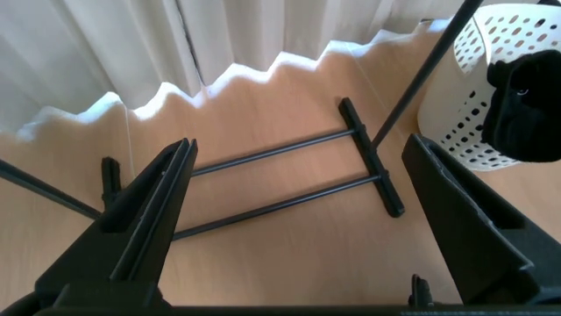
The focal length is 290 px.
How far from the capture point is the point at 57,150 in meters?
0.876

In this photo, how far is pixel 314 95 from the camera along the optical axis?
3.285ft

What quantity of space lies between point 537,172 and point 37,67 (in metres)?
1.467

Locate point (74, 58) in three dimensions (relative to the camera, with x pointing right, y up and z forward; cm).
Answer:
(-54.2, 26.2, 75.4)

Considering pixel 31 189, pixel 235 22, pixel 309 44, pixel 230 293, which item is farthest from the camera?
pixel 309 44

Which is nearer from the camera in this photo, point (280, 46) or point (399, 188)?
point (399, 188)

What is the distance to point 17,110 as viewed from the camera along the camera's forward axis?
843 millimetres

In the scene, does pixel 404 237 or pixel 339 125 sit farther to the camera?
pixel 339 125

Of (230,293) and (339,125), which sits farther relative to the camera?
(339,125)

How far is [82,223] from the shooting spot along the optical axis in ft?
2.558

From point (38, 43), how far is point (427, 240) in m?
1.114

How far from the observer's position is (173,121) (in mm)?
936

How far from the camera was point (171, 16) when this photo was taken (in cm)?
68.0

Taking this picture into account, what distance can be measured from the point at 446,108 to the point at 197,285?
2.640 feet

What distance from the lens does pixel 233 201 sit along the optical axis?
82.2 centimetres

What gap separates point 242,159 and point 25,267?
0.621 m

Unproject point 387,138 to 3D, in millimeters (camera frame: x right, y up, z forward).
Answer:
(355, 61, 929)

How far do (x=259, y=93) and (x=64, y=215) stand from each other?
0.686m

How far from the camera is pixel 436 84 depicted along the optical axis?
2.639 feet

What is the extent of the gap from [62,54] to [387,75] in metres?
1.007

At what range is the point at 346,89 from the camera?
101.8 centimetres

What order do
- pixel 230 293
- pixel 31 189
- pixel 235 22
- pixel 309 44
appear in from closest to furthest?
pixel 31 189 → pixel 230 293 → pixel 235 22 → pixel 309 44

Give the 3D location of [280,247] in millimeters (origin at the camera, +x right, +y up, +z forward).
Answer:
(4, -242, 770)
